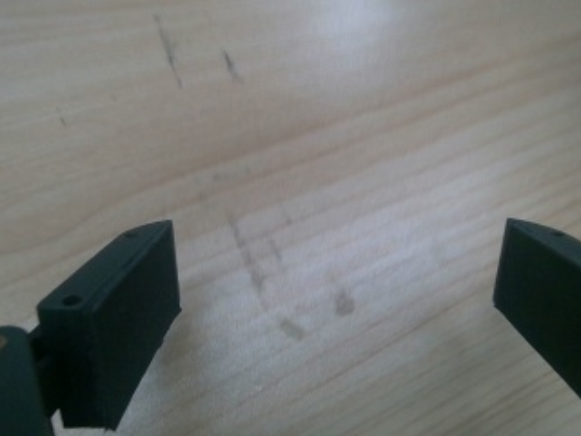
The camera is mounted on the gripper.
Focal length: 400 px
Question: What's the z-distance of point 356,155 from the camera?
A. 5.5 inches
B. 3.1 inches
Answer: A

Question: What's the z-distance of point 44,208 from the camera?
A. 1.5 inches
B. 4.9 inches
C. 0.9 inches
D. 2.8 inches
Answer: B

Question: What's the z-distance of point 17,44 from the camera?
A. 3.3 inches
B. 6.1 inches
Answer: B

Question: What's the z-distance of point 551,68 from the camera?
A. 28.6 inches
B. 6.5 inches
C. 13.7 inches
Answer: B

